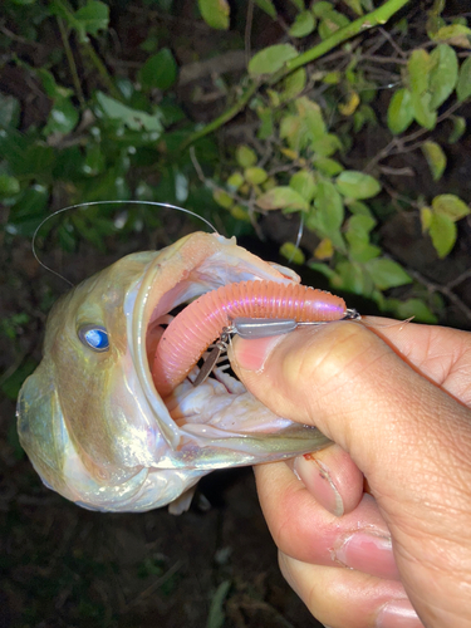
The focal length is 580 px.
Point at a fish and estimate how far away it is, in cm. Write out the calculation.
Location: (119, 388)
Opposite edges: (79, 504), (232, 238)
Size in the image = sqrt((232 - 79)^2 + (504 - 238)^2) = 307 px
Real size ≈ 9.0 cm
Distance from the camera = focal length * real size / size in the image = 580 * 9.0 / 307 = 17.0 cm
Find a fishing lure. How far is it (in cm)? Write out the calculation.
Location: (240, 320)
Opposite edges: (155, 356), (341, 298)
Size in the image = sqrt((341 - 155)^2 + (356 - 298)^2) = 195 px
Real size ≈ 5.4 cm
Distance from the camera = focal length * real size / size in the image = 580 * 5.4 / 195 = 16.1 cm
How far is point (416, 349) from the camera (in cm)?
21.8
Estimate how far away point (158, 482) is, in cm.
17.8
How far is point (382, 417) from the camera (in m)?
0.145
